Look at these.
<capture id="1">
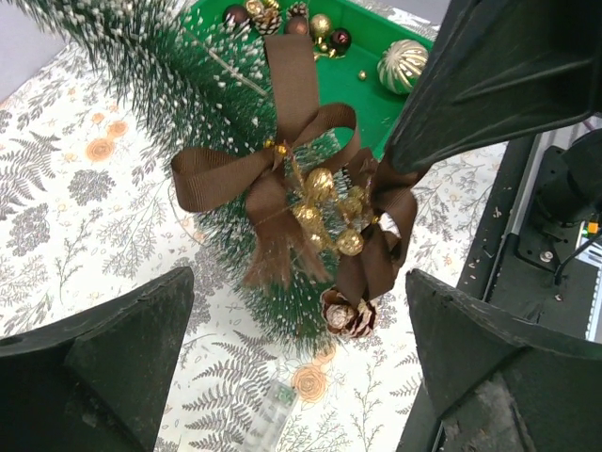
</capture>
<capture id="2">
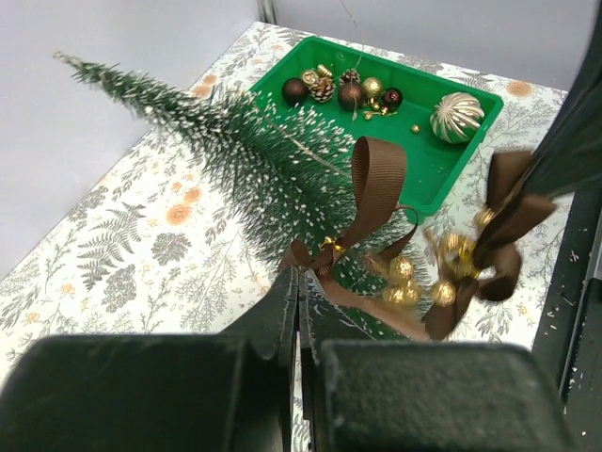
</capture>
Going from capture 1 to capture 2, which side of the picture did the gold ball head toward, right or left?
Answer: right
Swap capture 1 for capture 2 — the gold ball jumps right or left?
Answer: right
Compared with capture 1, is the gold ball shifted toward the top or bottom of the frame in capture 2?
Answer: bottom
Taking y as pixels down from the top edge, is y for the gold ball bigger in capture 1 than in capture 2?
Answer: no
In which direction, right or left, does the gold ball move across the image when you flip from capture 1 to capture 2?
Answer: right
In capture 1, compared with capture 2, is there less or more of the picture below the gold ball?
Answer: more
